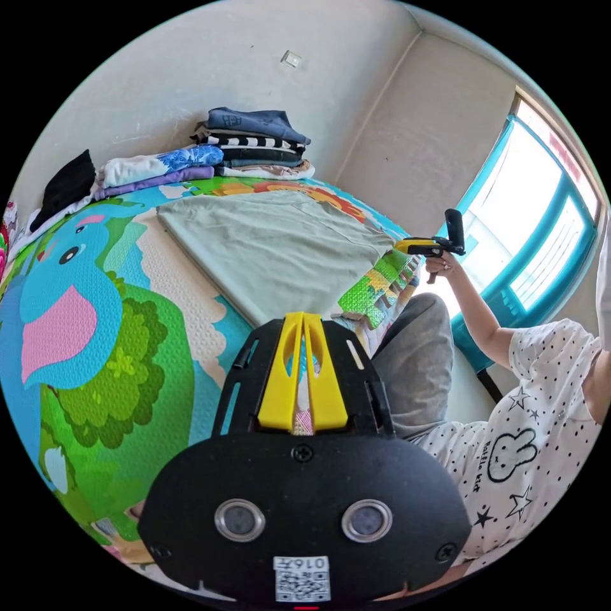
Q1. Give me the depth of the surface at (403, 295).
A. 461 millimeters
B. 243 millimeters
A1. A

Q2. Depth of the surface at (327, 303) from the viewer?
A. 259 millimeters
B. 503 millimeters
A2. A

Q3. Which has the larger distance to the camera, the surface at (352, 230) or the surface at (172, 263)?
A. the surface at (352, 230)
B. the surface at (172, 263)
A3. A

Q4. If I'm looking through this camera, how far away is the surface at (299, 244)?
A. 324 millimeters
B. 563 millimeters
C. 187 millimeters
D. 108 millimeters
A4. A

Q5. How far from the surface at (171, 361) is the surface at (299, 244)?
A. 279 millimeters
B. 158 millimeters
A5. A

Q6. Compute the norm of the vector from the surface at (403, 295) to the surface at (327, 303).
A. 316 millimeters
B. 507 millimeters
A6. A

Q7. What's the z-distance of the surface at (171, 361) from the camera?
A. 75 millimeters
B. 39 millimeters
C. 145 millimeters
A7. C

